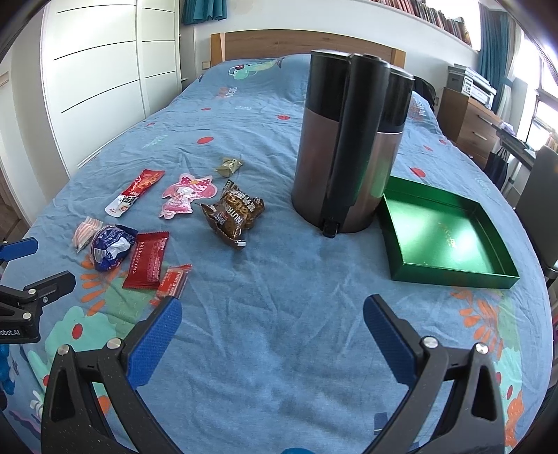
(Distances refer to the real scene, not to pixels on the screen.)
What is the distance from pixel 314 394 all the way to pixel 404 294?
15.0 cm

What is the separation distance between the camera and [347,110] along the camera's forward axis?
0.467ft

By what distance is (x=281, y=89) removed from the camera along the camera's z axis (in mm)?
942

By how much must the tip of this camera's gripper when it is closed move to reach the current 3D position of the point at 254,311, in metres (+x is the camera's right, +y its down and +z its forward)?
(-0.019, 0.043, 0.080)

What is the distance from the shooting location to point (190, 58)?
1335mm

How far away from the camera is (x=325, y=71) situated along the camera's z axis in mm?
172

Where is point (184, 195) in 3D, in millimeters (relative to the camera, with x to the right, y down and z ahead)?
(-143, -63, 325)

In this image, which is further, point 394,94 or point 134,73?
point 134,73

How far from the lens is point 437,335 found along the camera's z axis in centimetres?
16.9

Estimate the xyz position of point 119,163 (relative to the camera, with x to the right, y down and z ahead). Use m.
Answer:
(-0.414, -0.191, 0.450)

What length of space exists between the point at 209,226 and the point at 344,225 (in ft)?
0.61

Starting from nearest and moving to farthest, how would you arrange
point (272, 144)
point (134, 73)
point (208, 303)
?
1. point (208, 303)
2. point (272, 144)
3. point (134, 73)

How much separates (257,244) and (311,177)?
0.11 metres

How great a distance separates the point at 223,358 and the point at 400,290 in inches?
8.26

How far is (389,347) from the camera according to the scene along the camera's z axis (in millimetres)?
75

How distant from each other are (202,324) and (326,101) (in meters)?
0.27

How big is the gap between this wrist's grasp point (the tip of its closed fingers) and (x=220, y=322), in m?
0.10

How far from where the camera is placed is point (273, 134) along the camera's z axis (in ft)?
1.67

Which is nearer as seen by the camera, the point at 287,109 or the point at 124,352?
the point at 124,352

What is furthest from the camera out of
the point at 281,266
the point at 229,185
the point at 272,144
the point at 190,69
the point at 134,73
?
the point at 190,69

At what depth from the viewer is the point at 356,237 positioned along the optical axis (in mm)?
283

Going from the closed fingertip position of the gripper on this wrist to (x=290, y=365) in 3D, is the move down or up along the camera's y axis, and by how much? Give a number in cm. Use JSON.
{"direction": "down", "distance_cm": 8.5}

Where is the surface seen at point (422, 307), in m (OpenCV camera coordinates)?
(0.176, 0.087, 0.197)

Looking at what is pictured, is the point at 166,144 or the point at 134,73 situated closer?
the point at 166,144

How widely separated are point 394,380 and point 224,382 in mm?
164

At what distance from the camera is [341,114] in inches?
7.41

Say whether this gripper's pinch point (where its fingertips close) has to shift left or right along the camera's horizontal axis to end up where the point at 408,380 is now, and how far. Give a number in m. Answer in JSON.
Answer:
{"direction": "right", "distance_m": 0.050}
